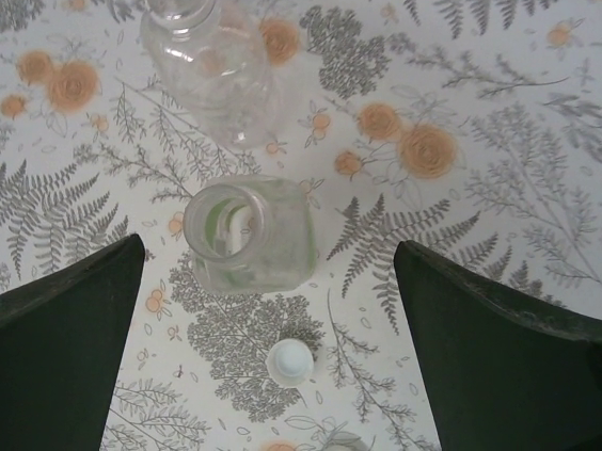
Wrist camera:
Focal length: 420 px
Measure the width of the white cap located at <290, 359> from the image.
It measures about 0.033 meters.
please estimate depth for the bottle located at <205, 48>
Its depth is about 0.204 meters.
